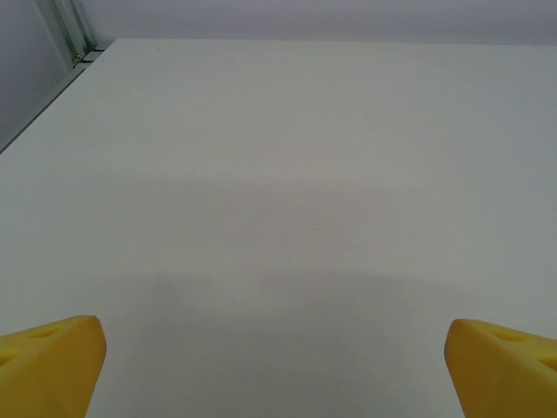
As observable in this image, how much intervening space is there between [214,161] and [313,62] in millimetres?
172

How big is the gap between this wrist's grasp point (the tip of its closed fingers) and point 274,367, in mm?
75

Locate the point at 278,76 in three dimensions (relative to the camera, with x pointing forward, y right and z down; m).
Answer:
(0.330, 0.003, -0.129)

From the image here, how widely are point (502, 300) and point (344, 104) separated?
193 millimetres

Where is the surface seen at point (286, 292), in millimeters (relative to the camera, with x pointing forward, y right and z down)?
(182, 6, 44)

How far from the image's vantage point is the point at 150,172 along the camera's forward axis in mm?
244

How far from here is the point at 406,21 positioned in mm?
383

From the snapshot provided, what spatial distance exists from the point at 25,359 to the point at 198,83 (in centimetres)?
29.9

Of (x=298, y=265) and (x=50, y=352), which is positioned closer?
(x=50, y=352)

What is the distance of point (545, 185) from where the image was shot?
229mm

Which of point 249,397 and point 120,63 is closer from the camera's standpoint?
point 249,397

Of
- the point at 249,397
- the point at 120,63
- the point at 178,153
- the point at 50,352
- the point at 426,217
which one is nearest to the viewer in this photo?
the point at 50,352

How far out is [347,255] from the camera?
19.6 cm

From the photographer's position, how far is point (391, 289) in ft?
0.596

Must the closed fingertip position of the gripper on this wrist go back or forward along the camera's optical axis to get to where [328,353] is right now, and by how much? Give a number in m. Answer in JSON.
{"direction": "forward", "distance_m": 0.068}

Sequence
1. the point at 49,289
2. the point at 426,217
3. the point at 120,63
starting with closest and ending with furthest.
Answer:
the point at 49,289
the point at 426,217
the point at 120,63

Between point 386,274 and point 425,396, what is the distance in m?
0.061

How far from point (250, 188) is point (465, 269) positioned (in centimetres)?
13.9

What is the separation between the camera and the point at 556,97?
298 millimetres

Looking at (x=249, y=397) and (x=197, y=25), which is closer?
(x=249, y=397)

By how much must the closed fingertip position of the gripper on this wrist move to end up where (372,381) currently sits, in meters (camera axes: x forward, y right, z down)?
(0.059, 0.042, 0.043)

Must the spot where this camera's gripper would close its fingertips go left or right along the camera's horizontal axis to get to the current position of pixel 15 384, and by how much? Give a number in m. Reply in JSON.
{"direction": "left", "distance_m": 0.051}

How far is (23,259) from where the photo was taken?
199 mm

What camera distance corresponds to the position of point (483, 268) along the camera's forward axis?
189 mm

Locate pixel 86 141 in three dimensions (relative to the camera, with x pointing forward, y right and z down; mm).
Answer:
(269, -150, -54)

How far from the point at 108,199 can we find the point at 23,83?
225 mm

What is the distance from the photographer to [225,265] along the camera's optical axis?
0.635 ft
